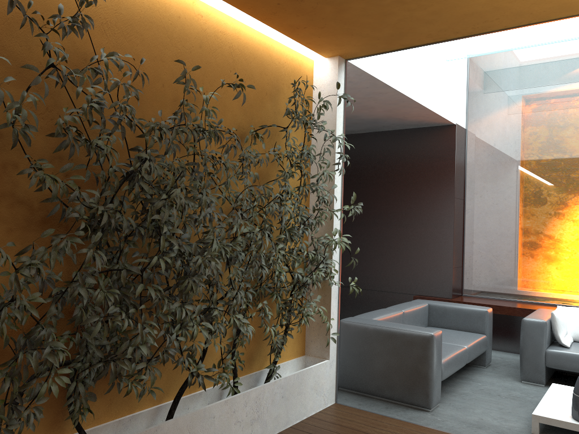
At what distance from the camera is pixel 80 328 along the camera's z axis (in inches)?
104

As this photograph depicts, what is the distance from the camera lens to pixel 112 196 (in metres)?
2.53

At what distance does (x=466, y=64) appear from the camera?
728cm

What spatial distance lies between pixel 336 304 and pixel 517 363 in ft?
9.61

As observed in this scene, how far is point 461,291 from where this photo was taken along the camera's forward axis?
720 cm

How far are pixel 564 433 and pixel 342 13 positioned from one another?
3.54 meters

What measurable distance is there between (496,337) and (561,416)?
277 centimetres

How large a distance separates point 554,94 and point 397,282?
3.29 meters

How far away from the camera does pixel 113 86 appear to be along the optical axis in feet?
7.51

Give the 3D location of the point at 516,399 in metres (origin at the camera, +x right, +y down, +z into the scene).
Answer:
(2.09, 1.68, 4.61)

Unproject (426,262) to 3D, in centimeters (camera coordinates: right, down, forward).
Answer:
(192, 64, 706)

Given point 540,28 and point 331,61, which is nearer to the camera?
point 331,61

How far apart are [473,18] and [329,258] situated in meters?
2.12

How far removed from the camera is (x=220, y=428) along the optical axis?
3171 mm

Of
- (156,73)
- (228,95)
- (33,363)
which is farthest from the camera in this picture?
(228,95)

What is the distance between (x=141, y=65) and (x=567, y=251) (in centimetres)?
584

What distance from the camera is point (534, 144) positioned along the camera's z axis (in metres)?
6.74

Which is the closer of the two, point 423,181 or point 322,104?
point 322,104

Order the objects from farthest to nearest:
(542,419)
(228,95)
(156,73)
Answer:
(542,419) > (228,95) > (156,73)

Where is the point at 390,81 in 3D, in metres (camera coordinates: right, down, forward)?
(1.04, -1.39, 5.16)

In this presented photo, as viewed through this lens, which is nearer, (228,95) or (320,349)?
(228,95)

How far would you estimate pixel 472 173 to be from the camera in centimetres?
720

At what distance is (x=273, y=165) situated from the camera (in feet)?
13.1
